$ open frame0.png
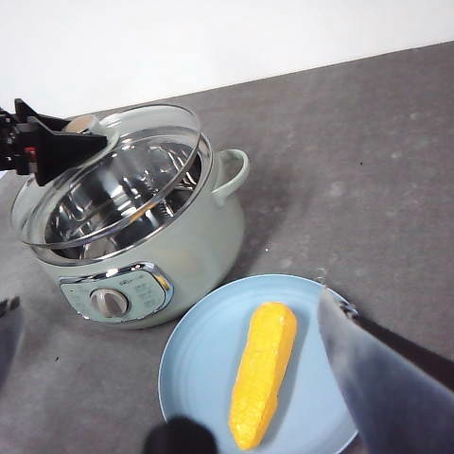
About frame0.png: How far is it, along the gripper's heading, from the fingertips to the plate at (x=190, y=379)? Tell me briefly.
Around 0.227 m to go.
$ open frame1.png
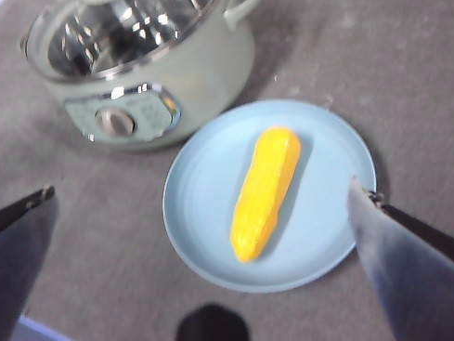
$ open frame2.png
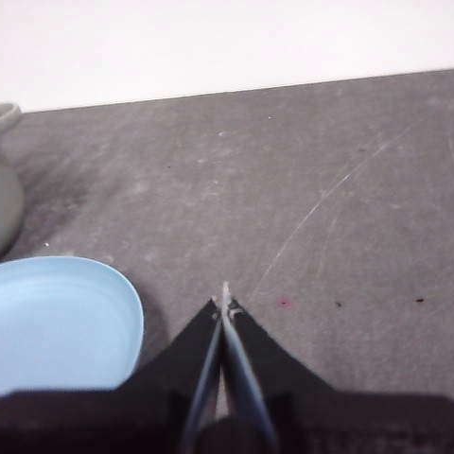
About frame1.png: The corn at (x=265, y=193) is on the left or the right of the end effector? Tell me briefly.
The corn at (x=265, y=193)? right.
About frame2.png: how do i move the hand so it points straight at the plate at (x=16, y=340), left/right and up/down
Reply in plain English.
0.143 m to the left and 0.109 m down in the gripper frame.
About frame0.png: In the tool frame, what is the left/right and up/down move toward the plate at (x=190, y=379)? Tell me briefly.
Just 0.017 m to the right and 0.226 m down.
